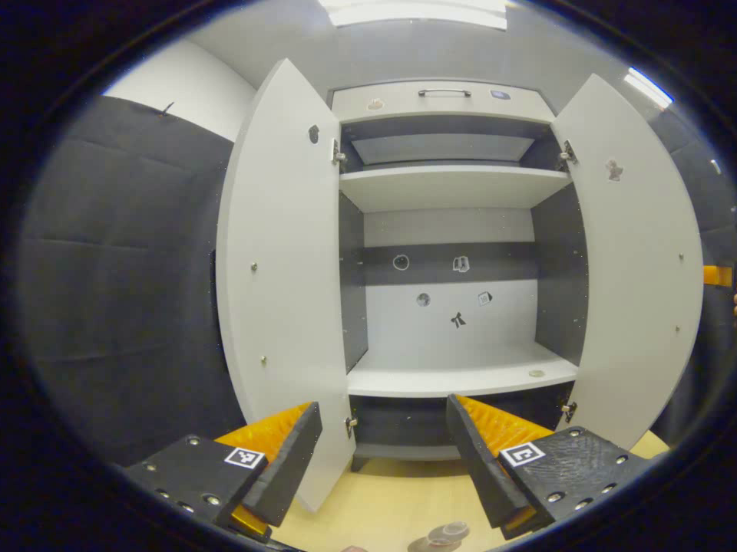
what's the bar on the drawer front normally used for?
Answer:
It's a handle for pulling the drawer open.
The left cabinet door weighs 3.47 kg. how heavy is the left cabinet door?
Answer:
3.47 kg
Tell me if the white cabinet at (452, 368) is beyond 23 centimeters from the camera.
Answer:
yes
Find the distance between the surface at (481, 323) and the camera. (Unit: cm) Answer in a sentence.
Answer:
The depth is 63.2 centimeters.
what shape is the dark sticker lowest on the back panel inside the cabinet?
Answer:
like a bow or ribbon
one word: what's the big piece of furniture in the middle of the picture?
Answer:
Cabinet
